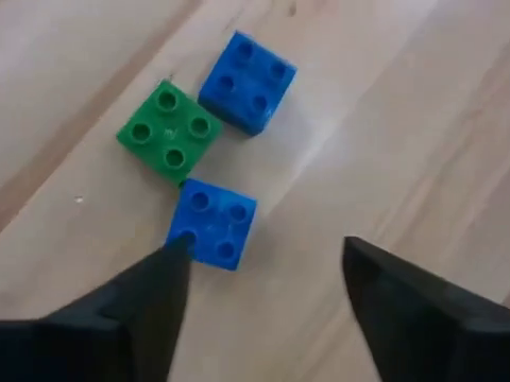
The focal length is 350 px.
- Seen from the camera, is the motion left or right when the hand shifts sideways from where the blue block at (250, 79) is to where the studded green block at (171, 128) is?
= left
- If one arm comes in from the left edge of the photo and another from the right, which arm is nearer to the studded green block at (171, 128), right or left?
= left
